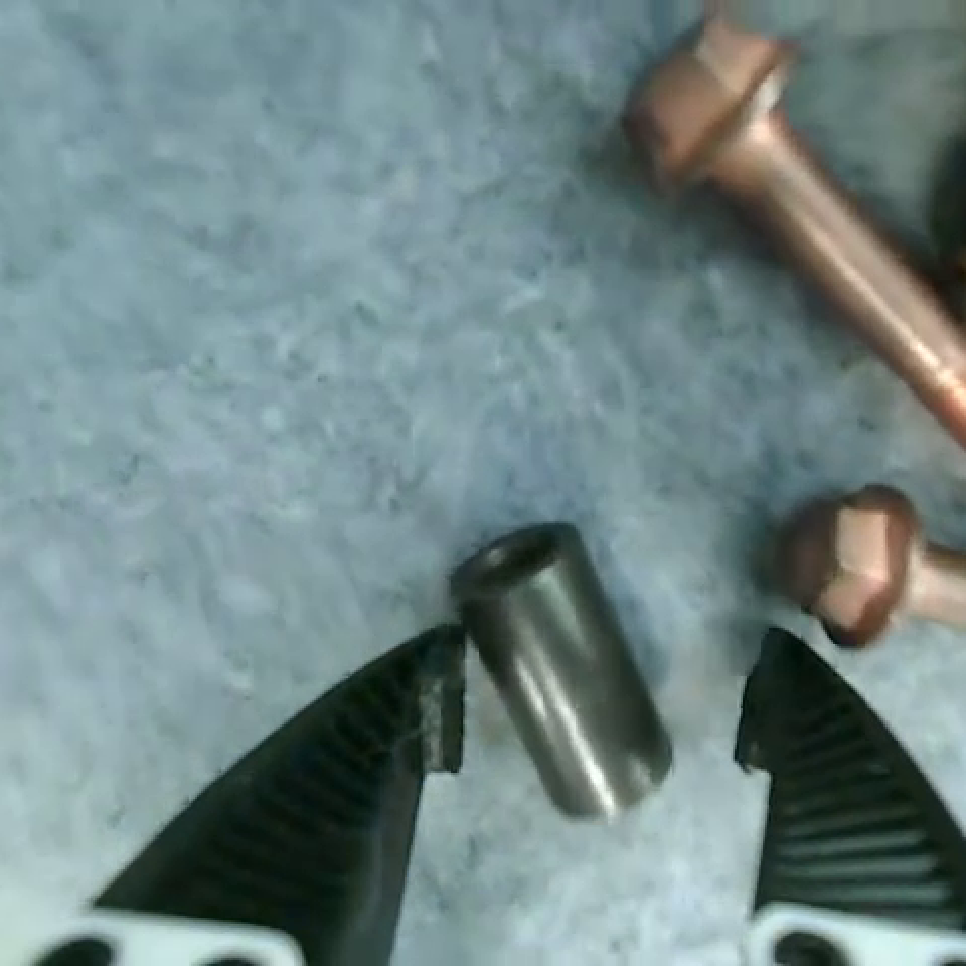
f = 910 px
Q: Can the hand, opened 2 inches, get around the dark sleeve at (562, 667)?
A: yes
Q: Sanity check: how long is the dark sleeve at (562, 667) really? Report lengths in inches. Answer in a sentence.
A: Taking its longest dimension, the dark sleeve at (562, 667) measures about 1.5 inches.
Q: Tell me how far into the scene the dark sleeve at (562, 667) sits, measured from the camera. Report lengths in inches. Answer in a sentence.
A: The z-distance from the camera to the dark sleeve at (562, 667) is 4.2 inches.
